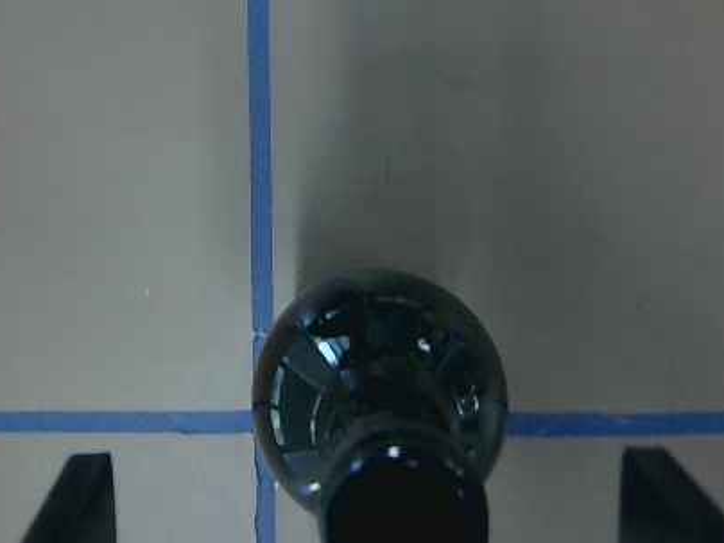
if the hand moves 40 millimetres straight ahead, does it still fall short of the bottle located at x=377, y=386 No
